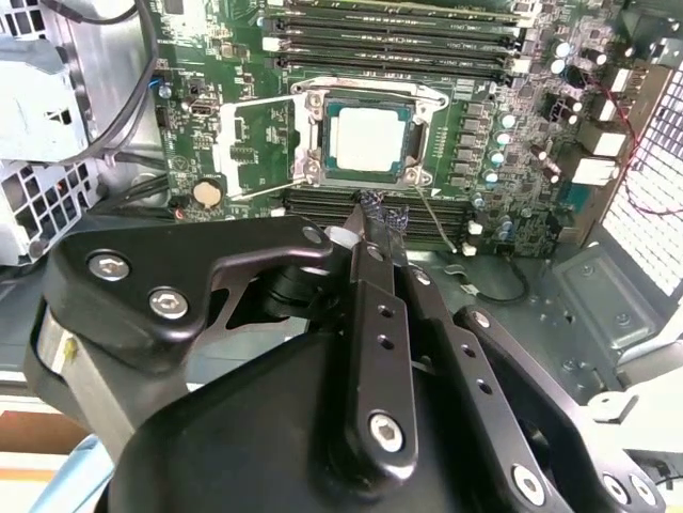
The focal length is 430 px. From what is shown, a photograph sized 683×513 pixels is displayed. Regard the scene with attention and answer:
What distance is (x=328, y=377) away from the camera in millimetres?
77

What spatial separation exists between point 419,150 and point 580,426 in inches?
9.21

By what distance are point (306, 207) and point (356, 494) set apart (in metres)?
0.275

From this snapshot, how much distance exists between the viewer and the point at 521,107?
277 millimetres

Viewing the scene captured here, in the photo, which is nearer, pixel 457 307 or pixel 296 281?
pixel 296 281

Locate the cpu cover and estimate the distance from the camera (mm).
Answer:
(226, 144), 249 mm

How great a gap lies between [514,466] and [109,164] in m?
0.343

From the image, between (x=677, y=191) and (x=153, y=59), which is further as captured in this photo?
(x=153, y=59)

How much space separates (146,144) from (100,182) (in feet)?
0.179

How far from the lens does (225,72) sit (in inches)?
10.62

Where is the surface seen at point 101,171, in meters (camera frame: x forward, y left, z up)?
(0.329, 0.186, 0.065)

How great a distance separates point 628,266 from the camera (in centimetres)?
25.5

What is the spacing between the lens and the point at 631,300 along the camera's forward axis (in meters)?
0.239

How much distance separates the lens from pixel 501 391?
84 millimetres

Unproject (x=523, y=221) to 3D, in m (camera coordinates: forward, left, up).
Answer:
(0.327, -0.142, 0.025)

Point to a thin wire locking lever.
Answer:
(440, 223)

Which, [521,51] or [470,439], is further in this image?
[521,51]

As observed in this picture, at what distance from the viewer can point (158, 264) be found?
0.260 ft

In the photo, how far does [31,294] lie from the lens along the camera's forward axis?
0.905 ft
